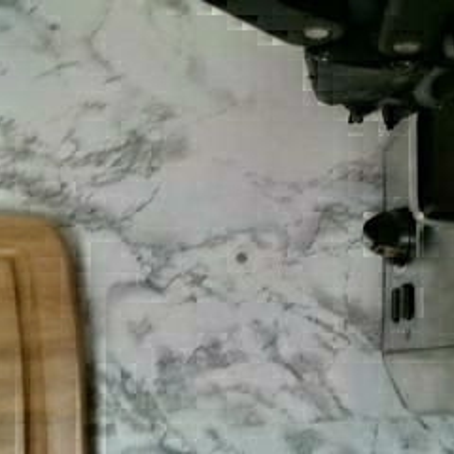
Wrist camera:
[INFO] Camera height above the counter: 31.6 centimeters
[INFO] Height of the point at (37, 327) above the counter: 1.8 centimeters
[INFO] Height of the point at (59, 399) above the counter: 2.0 centimeters
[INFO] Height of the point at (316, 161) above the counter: 0.0 centimeters
